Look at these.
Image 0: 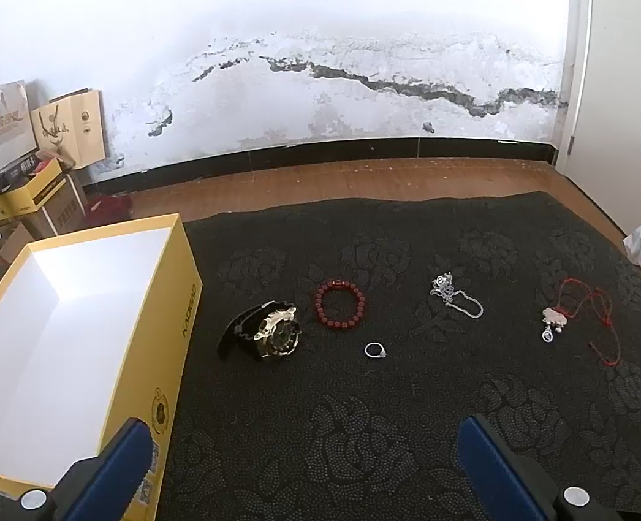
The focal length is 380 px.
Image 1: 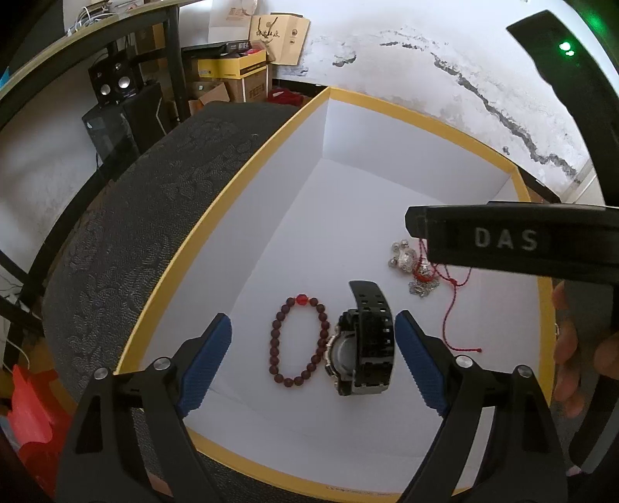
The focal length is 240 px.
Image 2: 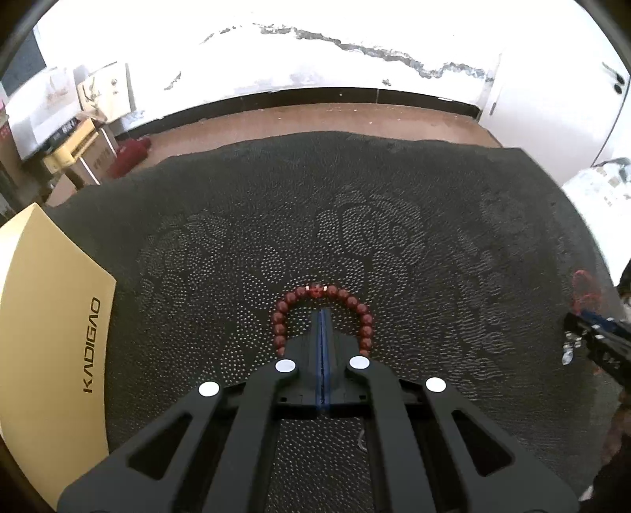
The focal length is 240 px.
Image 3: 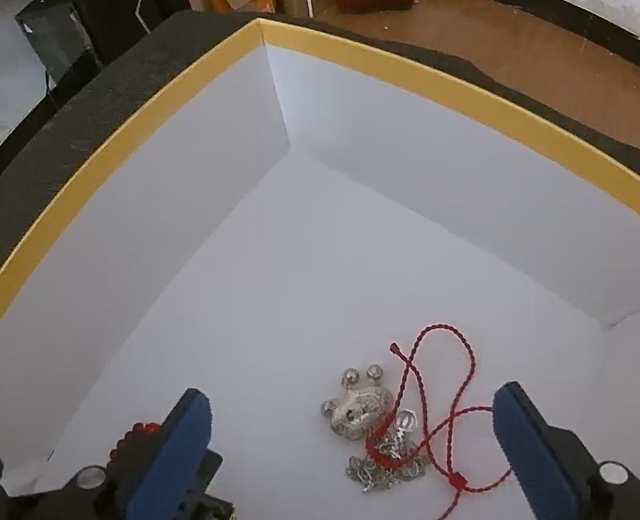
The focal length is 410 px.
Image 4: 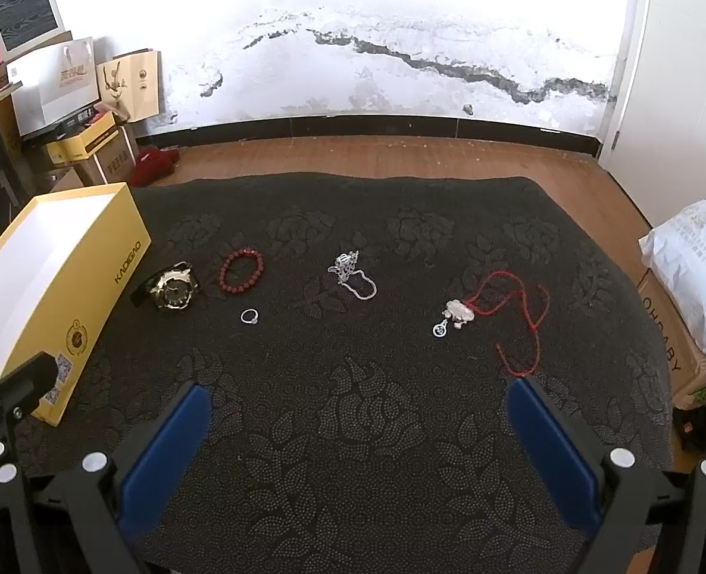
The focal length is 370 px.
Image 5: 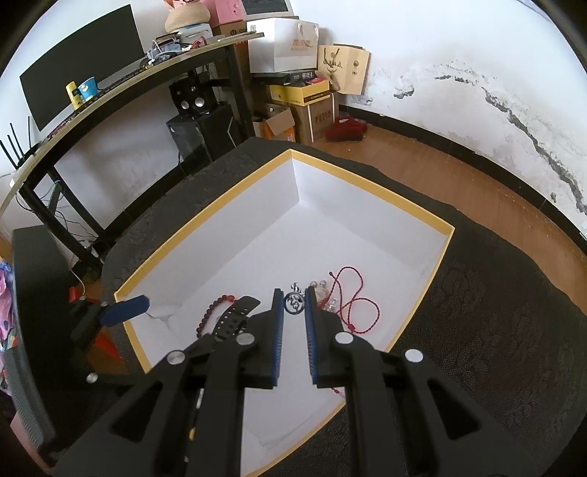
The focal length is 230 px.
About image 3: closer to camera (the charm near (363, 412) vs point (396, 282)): charm near (363, 412)
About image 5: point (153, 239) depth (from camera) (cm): 39
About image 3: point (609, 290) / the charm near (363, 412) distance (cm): 14
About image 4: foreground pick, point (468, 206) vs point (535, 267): point (535, 267)
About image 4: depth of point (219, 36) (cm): 128
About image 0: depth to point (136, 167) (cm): 163
